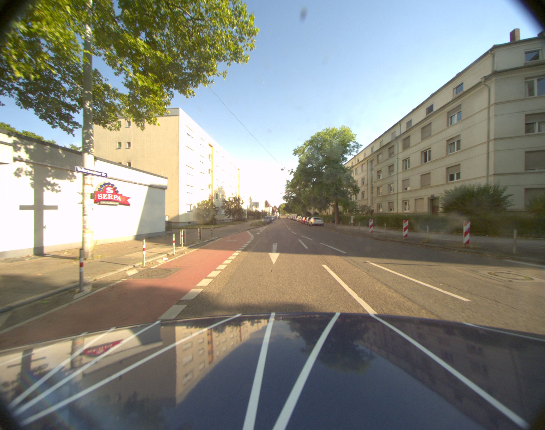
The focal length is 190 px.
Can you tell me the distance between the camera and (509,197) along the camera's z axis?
1348 centimetres

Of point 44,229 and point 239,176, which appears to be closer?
point 44,229

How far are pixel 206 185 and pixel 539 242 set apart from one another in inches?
1374

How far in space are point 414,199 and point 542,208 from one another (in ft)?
48.0

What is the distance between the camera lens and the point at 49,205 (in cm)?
772

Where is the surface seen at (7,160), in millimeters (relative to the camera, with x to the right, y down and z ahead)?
(-7298, -1561, 5255)

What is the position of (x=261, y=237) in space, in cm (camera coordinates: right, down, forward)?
(-101, 166, 1534)

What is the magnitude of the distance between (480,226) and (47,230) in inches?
918

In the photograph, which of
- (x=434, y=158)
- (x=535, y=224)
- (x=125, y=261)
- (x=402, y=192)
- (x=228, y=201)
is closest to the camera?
(x=125, y=261)

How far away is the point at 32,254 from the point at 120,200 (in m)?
4.22

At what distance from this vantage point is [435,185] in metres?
22.4

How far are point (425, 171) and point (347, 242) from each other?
2029 centimetres

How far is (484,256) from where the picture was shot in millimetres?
7249

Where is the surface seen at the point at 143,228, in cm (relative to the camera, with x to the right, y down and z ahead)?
(-849, 74, 1245)

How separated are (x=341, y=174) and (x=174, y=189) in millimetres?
25816

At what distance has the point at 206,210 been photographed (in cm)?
2884

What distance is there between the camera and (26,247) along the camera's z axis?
7077 millimetres

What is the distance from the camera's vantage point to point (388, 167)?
32175 millimetres

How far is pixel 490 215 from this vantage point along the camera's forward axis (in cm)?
1237

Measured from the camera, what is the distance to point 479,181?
1740cm

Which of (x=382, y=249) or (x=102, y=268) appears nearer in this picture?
(x=102, y=268)

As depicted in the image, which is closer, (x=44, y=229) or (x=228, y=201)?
(x=44, y=229)

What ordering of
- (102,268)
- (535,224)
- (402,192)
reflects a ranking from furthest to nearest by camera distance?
(402,192)
(535,224)
(102,268)
